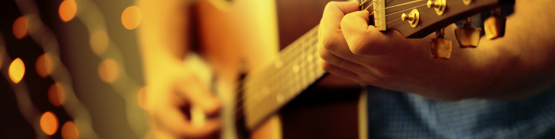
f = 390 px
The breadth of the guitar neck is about 2 in.
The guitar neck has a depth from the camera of 20 in.
